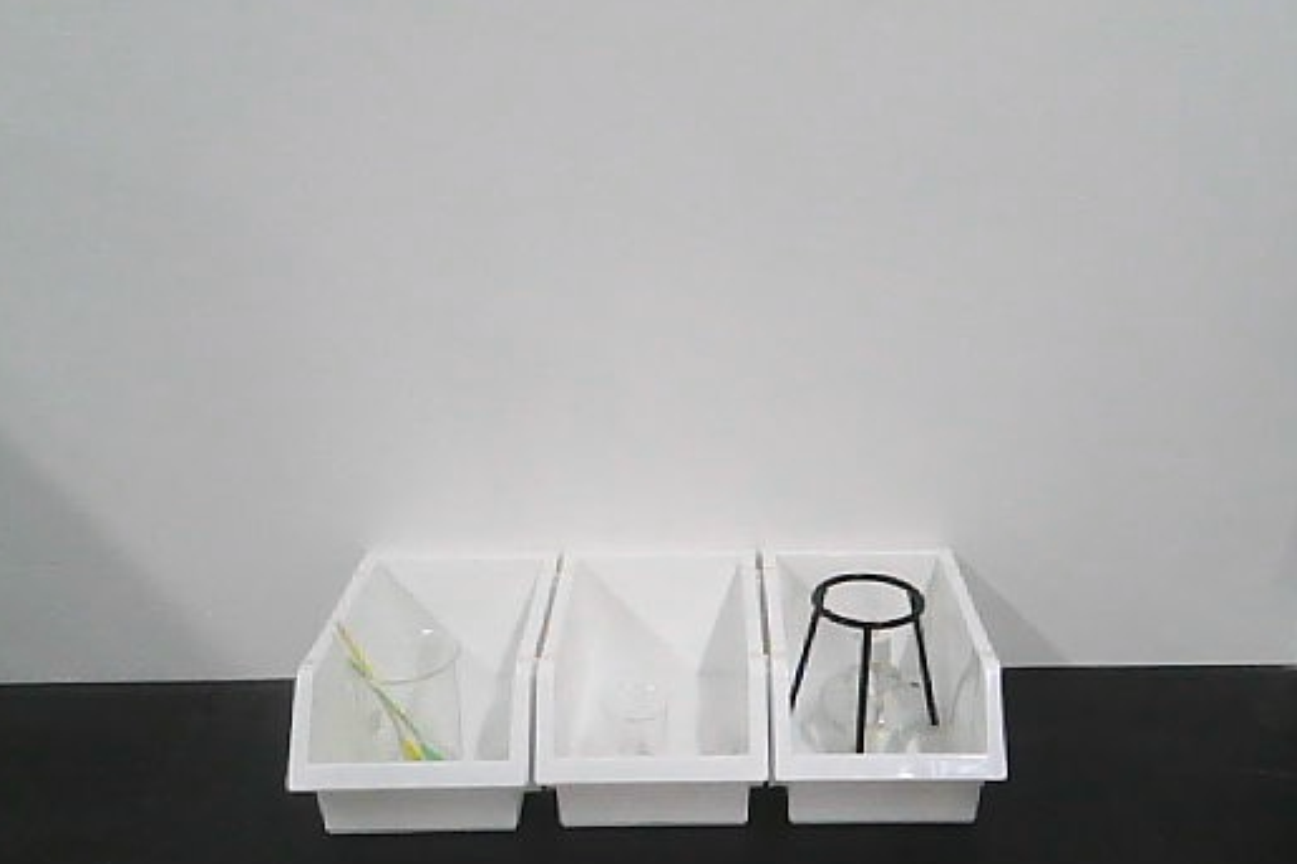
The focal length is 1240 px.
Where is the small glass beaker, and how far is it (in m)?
(633, 714), 0.957 m
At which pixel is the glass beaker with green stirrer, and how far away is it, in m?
(416, 676), 1.004 m
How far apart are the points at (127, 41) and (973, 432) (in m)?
0.658
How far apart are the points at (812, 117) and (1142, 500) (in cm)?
39.7
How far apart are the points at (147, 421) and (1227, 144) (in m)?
0.831
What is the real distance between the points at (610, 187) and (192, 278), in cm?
31.6
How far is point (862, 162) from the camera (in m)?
0.882
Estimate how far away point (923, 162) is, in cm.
88.2
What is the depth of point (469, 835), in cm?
84.4
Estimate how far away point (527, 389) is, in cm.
94.0
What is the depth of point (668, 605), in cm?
100.7
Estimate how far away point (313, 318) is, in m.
0.921
